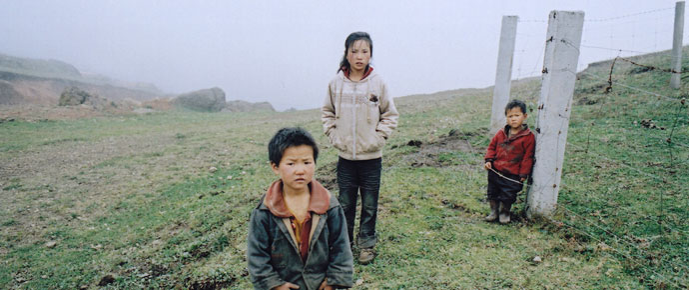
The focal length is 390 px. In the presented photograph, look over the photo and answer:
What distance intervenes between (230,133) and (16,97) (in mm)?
19762

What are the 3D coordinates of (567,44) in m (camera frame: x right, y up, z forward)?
(2.16, 0.97, 3.76)

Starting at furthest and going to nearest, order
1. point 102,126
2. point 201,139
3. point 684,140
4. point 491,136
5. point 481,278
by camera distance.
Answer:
point 102,126
point 201,139
point 491,136
point 684,140
point 481,278

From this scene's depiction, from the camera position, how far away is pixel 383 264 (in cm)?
369

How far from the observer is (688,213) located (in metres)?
3.82

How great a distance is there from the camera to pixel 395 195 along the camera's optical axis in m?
5.38

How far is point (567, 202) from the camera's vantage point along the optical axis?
4.45m

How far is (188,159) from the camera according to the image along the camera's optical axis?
9.48m

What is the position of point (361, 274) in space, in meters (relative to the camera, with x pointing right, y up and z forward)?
(0.16, -1.18, 3.54)

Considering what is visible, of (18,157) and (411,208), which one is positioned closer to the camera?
(411,208)

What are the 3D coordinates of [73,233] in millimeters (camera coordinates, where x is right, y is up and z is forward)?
(-3816, -1244, 5461)

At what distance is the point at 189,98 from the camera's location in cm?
2595

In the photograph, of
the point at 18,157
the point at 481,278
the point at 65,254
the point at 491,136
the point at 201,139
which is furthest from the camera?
the point at 201,139

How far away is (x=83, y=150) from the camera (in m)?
10.7

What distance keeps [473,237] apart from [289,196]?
8.02ft

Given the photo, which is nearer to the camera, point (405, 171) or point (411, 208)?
point (411, 208)

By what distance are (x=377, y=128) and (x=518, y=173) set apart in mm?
1746

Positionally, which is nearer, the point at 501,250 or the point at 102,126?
the point at 501,250

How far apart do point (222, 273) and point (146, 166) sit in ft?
20.3

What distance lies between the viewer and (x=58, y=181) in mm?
7816

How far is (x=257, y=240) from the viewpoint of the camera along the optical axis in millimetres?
2189

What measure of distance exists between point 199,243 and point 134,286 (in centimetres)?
84

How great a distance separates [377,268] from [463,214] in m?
1.51
